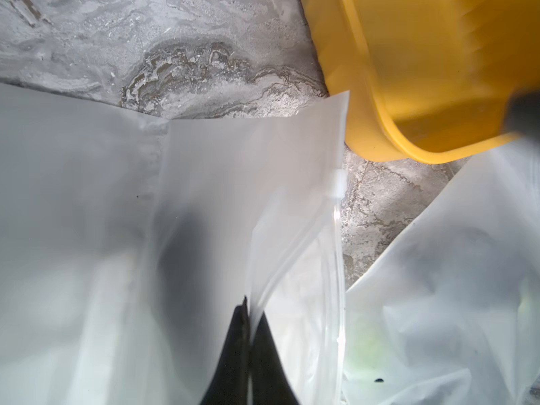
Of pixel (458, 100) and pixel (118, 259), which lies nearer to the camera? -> pixel (118, 259)
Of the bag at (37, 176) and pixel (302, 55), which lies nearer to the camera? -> the bag at (37, 176)
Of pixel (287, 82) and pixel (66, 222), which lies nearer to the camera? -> pixel (66, 222)
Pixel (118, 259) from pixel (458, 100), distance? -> 39.6 cm
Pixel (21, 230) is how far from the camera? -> 14.9 cm
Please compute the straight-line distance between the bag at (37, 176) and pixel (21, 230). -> 3.8 cm
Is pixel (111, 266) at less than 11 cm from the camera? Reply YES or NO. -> NO
